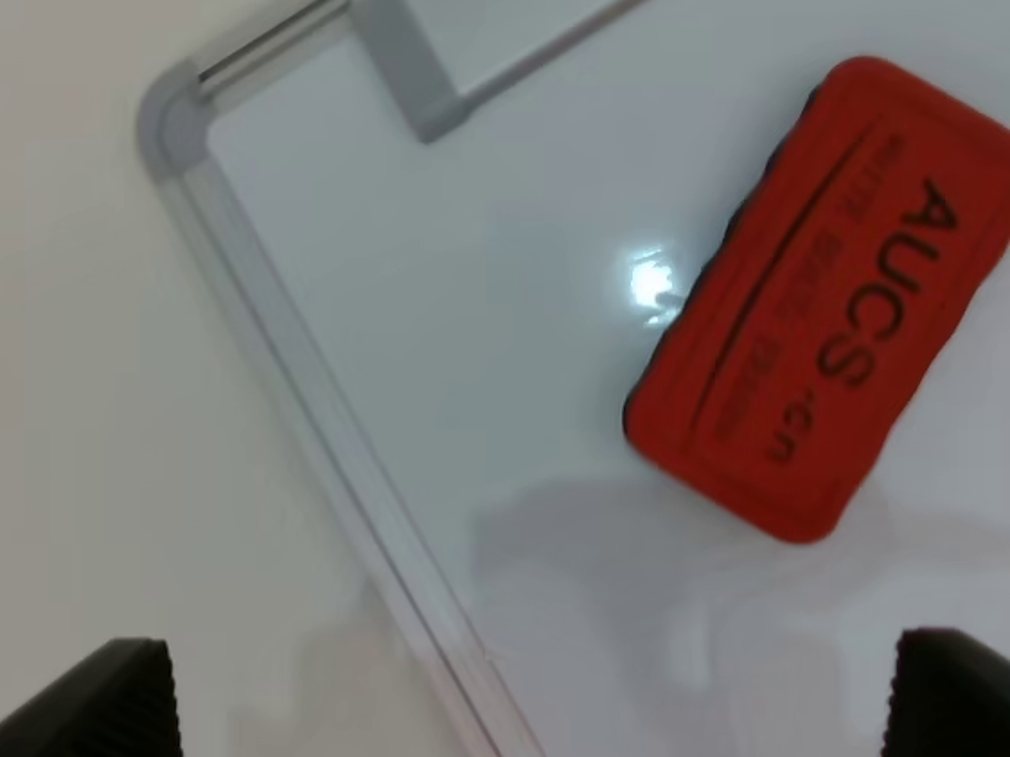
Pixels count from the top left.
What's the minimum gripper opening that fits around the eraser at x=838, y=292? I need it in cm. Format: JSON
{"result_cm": 5.2}
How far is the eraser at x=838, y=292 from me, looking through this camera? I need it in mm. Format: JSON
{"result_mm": 245}
